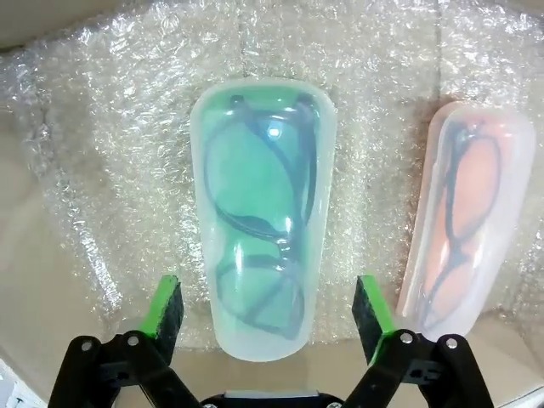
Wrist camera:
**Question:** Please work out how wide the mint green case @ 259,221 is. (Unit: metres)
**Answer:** I'd say 0.068 m.

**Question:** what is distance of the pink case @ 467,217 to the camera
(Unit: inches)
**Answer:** It's roughly 5.7 in from the lens.

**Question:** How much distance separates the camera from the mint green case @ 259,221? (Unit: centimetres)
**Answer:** I'd estimate 14.3 cm.

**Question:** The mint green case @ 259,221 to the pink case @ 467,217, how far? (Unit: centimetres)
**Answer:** It comes to 11.2 cm.

